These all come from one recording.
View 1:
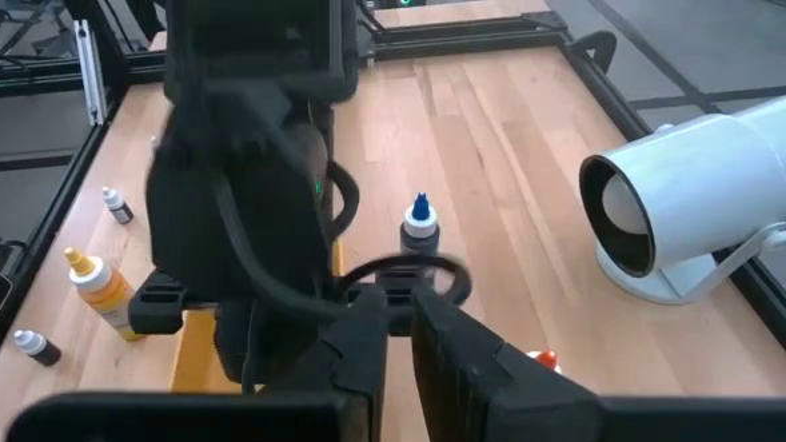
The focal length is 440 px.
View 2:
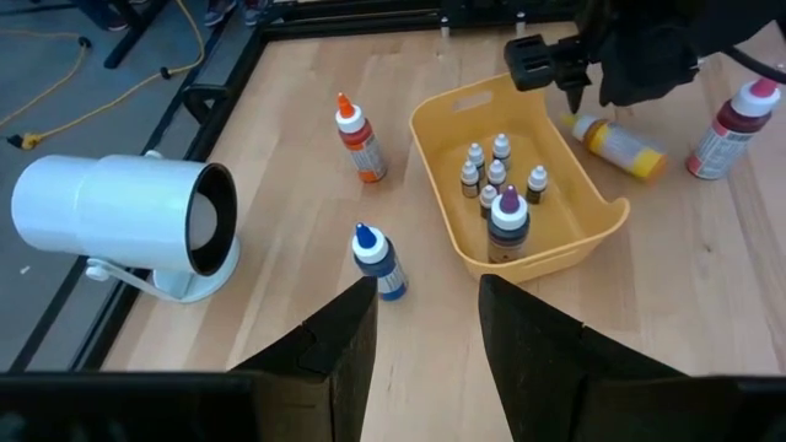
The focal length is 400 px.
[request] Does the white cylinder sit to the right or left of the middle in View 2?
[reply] left
